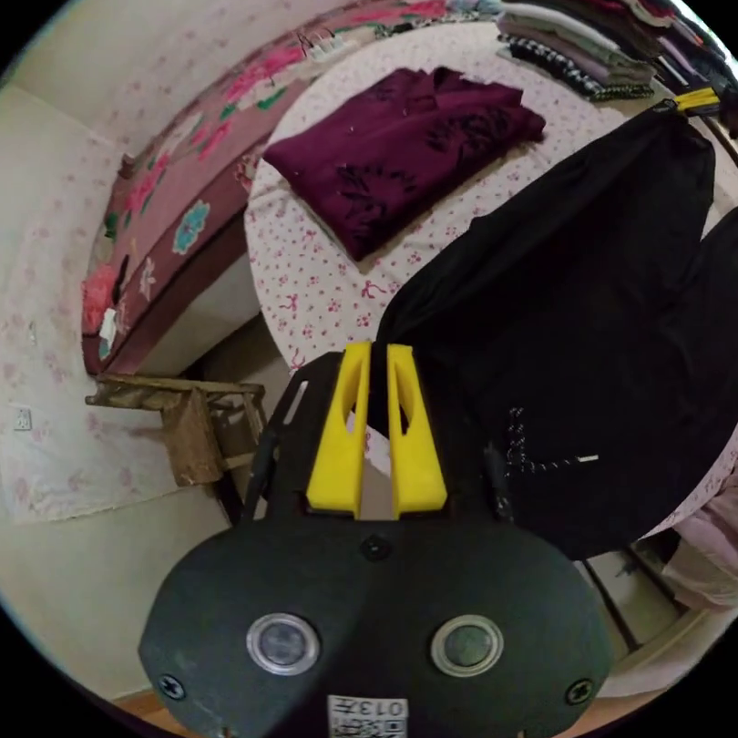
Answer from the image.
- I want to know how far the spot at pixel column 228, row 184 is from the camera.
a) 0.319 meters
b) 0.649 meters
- b
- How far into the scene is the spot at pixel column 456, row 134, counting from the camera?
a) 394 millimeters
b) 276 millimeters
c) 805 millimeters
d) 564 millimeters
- b
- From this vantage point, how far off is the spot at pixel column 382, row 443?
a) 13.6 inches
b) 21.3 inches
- a
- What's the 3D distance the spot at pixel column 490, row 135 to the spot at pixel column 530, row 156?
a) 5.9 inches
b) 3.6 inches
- b
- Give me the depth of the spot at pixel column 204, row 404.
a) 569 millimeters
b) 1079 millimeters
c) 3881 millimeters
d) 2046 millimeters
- b
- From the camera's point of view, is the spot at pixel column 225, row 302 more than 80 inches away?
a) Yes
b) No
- b
